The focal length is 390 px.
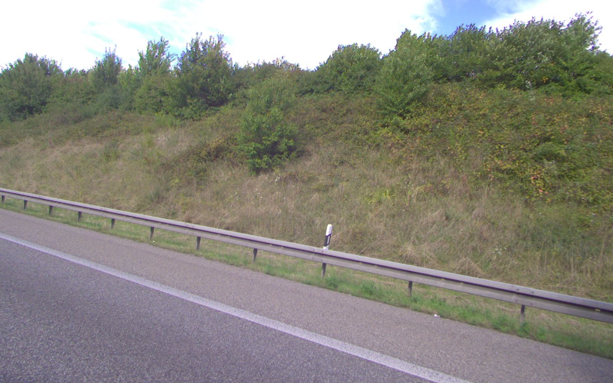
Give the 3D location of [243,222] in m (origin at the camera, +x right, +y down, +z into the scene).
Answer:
(-2.39, 1.13, 14.41)

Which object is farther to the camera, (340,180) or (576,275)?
(340,180)

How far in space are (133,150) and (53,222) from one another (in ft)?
47.6

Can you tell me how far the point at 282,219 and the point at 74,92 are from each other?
119 ft

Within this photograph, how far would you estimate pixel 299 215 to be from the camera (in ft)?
48.1

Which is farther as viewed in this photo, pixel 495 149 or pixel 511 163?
pixel 495 149

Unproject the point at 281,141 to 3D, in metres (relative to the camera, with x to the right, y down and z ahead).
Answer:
(-1.26, -2.39, 19.26)

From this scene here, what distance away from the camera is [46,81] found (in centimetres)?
4177

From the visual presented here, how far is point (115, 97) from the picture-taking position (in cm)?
3604

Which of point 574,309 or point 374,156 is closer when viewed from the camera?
point 574,309

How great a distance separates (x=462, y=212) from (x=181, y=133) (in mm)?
18830

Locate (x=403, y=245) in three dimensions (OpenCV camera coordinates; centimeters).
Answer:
(290, 156, 1172)

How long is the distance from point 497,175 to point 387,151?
5.29m

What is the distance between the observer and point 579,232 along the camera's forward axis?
37.5ft

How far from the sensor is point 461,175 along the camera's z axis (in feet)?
48.4

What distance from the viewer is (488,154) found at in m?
15.7

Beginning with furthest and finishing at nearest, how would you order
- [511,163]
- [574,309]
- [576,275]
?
[511,163]
[576,275]
[574,309]

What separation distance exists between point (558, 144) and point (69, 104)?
1430 inches

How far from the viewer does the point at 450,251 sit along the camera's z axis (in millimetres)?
11521

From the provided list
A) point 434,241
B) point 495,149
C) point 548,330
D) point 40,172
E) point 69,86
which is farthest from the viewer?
point 69,86

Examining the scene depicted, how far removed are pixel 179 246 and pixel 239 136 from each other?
29.0ft

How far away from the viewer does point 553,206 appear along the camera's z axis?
13.1m

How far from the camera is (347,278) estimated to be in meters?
10.7
